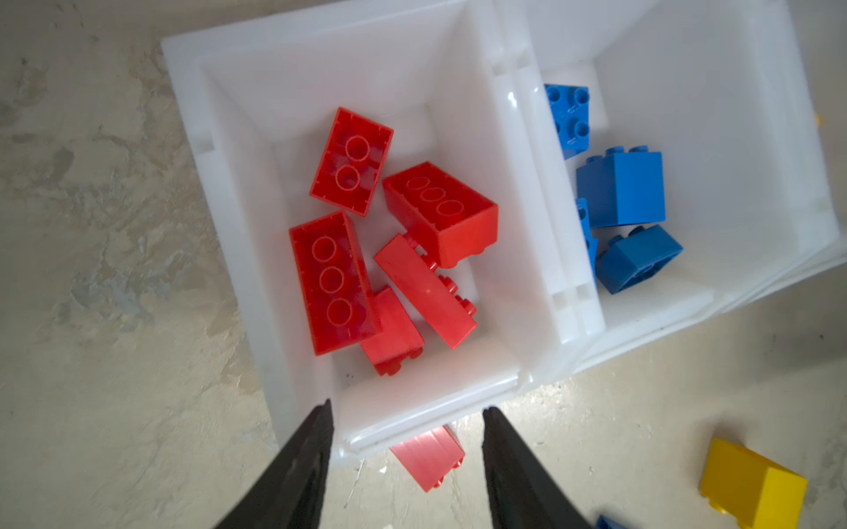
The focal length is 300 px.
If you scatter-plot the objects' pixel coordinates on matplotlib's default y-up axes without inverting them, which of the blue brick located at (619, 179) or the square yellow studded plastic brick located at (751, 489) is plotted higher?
the square yellow studded plastic brick

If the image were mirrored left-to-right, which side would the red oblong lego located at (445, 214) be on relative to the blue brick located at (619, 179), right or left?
right

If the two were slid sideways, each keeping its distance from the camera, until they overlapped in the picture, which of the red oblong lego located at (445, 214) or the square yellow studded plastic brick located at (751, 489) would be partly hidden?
the square yellow studded plastic brick

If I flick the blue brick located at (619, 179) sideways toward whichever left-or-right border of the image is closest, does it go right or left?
right

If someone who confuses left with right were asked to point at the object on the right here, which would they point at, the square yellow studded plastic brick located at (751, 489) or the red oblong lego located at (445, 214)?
the red oblong lego

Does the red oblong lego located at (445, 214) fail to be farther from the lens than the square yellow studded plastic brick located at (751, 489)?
yes

